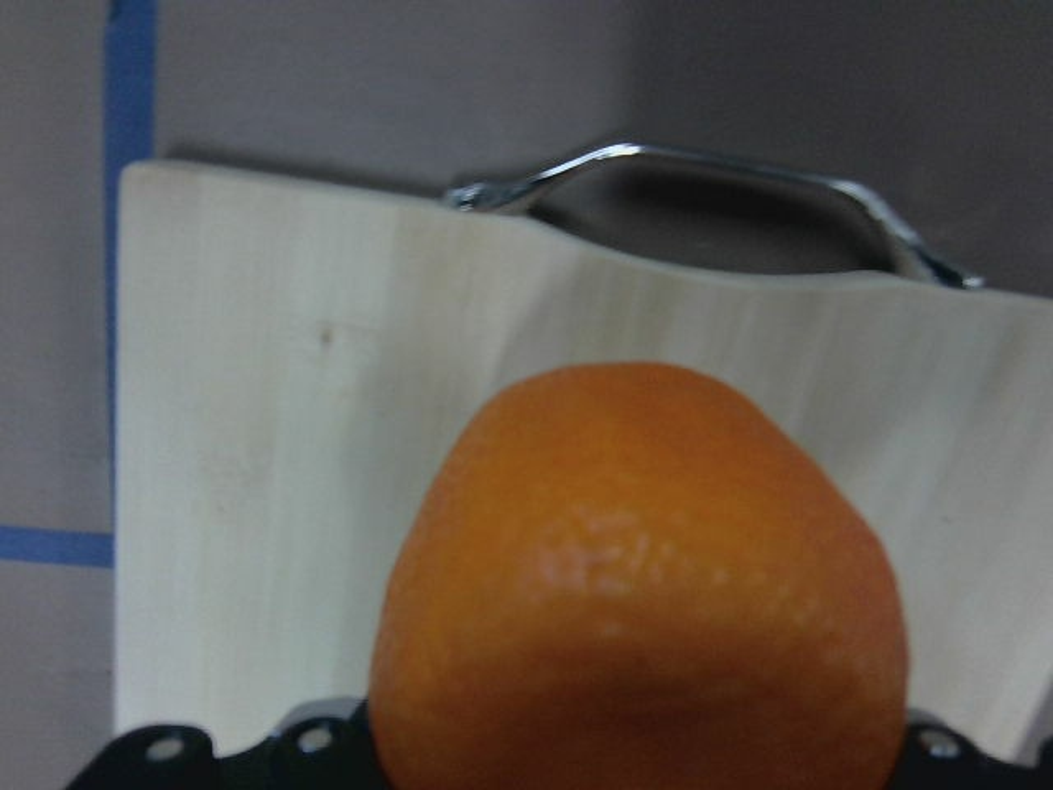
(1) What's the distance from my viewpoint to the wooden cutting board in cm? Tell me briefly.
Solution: The camera is 17.6cm from the wooden cutting board.
